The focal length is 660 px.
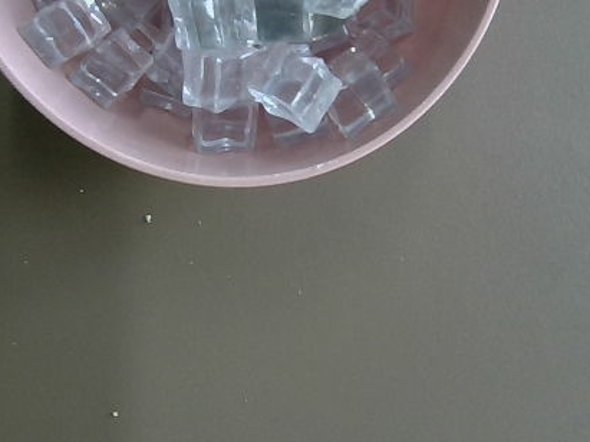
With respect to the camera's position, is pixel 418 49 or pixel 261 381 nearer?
pixel 418 49

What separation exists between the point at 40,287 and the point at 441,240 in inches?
7.93

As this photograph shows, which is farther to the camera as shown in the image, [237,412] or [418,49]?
[237,412]

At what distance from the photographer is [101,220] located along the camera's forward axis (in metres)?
0.324

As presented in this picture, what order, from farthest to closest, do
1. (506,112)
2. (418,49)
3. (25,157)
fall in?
(506,112) > (25,157) > (418,49)

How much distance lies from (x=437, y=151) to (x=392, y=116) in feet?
0.325

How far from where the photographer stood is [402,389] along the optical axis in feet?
1.146

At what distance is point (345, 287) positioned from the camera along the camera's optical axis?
1.115ft

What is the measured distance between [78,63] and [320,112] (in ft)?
0.331

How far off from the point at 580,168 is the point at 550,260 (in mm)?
50

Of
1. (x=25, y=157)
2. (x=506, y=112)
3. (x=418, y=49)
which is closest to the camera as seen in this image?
(x=418, y=49)

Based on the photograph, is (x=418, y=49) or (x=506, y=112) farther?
(x=506, y=112)

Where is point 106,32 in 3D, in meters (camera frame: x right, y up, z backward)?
(-0.075, 0.076, -0.260)

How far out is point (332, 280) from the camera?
1.112 ft

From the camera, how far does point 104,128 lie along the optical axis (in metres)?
0.244

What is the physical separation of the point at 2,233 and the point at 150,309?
0.081 metres

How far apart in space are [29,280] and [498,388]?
9.63 inches

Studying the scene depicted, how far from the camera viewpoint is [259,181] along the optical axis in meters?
0.231

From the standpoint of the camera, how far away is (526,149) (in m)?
0.341

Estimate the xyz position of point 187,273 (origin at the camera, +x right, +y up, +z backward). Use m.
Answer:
(-0.054, -0.026, -0.331)

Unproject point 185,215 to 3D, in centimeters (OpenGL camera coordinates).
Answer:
(-5.4, 0.3, -32.8)

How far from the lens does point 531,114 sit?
0.339m

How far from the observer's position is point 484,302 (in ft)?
1.142
